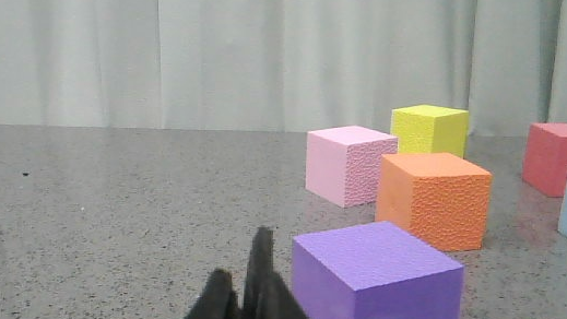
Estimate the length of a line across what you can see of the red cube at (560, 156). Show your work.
Actual size ≈ 7.3 cm
Edges: (560, 123), (560, 196)
Apparent size = 196 − 123 = 73 px
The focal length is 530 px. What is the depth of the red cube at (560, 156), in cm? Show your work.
Depth = focal length × actual size ÷ apparent size = 530 × 7.3 ÷ 73 = 53.0 cm
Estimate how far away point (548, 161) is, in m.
0.519
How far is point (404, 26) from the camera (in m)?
0.732
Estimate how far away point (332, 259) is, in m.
0.255
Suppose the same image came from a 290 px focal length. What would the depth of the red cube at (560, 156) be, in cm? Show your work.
Depth = focal length × actual size ÷ apparent size = 290 × 7.3 ÷ 73 = 29.0 cm
